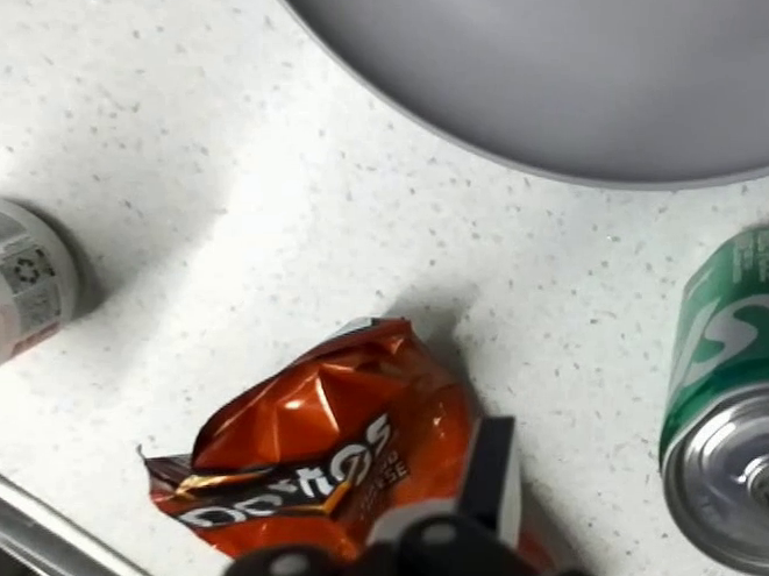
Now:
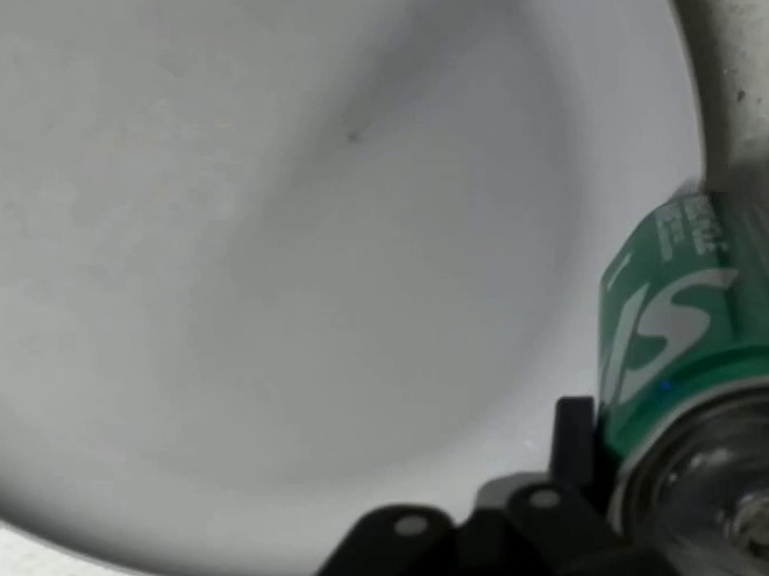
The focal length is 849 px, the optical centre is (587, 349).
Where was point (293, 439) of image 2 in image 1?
[686, 30]
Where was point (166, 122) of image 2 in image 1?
out of view
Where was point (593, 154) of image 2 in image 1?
out of view
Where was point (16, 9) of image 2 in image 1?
out of view
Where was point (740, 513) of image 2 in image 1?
moved
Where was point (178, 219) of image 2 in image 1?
out of view
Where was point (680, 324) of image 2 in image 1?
moved
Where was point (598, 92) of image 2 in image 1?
out of view
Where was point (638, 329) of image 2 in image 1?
moved
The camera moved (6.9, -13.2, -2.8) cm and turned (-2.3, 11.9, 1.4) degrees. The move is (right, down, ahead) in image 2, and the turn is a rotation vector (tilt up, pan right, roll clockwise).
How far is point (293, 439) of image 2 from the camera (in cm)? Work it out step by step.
In image 1: (686, 30)
Lens distortion: small
Corrected for the turn = (686, 30) rotated by (2.3, -11.9, -1.4) degrees = (501, -9)
Parallax in y = -9 - 439 = -448 px
Pixels from centre = -9 - 349 = -358 px
Depth = (focal length · move down - pixels from centre · move ahead) / parallax = (849 · (-13.2) - (-358) · (-2.8)) / (-448) = (-11206.8 - 1002.4) / (-448) = -12209.2 / (-448) = 27.3 cm
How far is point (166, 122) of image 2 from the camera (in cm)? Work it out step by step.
In image 1: out of view, so can't triangulate
Depth by eye ≈ 22.5 cm
